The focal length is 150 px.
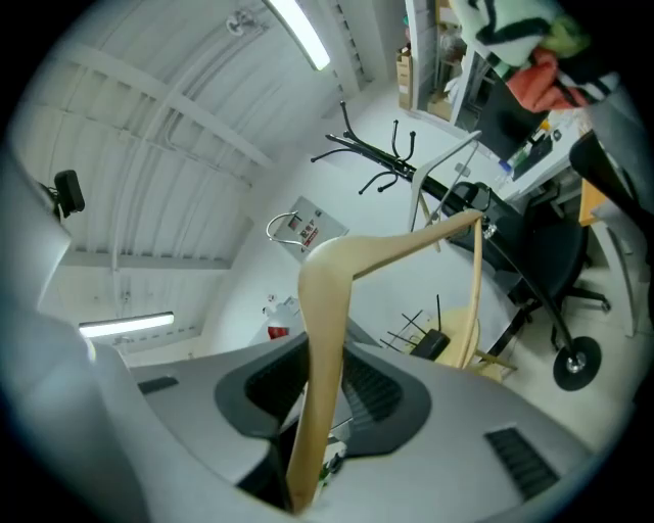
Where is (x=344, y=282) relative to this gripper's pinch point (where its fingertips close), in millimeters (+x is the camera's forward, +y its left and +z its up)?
(16, -23, 34)

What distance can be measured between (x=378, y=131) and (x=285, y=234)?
149.8 cm

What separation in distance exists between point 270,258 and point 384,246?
1668 millimetres

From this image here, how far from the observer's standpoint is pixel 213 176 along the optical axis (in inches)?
49.93

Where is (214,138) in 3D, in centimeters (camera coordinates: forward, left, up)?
(102.7, 103.0, 112.7)

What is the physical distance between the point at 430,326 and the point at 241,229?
2.364m

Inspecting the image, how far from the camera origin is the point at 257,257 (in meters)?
1.764

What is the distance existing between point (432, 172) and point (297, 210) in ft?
4.278

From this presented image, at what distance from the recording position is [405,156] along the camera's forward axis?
1226 mm

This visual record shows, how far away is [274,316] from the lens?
0.976 meters

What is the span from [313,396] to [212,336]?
3.155m

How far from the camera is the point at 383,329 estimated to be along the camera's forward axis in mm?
1050

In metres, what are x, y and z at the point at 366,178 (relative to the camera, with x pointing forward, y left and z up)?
(1.163, -0.344, 0.668)

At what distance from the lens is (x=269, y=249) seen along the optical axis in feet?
5.506

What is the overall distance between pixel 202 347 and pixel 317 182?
3.575m

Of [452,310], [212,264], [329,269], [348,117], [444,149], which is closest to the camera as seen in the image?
[329,269]

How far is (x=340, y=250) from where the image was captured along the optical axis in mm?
134

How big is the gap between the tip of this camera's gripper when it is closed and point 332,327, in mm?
13

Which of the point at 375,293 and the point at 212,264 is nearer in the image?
the point at 375,293

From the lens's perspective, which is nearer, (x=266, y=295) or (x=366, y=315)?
(x=366, y=315)

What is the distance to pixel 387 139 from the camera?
4.253ft

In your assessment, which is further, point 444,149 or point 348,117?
point 348,117

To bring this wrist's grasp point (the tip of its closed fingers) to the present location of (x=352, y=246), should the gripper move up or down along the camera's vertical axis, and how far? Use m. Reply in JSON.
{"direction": "up", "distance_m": 0.064}

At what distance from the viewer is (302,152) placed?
1.413 m

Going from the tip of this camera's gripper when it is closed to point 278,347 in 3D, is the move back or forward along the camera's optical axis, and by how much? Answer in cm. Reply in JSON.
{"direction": "back", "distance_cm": 2.0}

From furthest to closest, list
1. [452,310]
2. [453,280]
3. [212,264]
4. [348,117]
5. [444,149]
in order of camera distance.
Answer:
1. [212,264]
2. [348,117]
3. [444,149]
4. [453,280]
5. [452,310]

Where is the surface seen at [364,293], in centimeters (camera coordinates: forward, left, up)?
(111.9, -29.7, -26.0)
